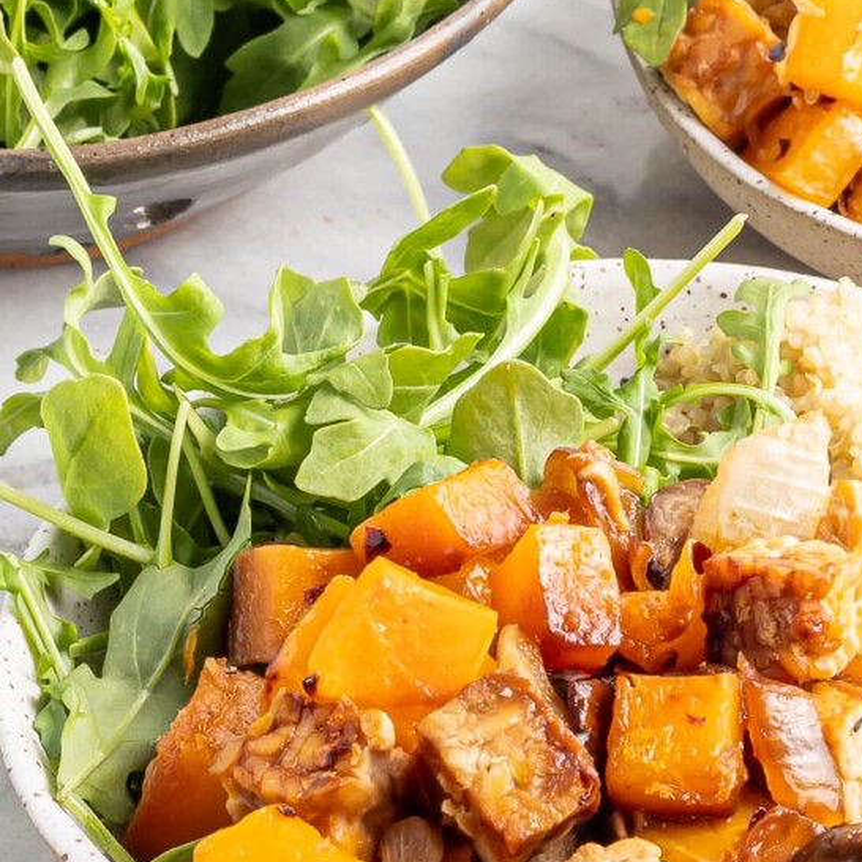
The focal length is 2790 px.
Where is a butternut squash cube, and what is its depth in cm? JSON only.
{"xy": [193, 761], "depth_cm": 40.3}
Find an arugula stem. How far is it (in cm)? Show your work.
Location: (171, 487)
Endpoints: (161, 569), (182, 395)
Apparent size = √((182 - 161)² + (569 - 395)²) = 175 px
Physical size ≈ 2.7 cm
Distance from the camera = focal length × physical size / apparent size = 2790 × 2.7 / 175 = 43.0 cm
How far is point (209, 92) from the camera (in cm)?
56.8
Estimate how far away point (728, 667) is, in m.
0.41
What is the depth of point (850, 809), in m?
0.40
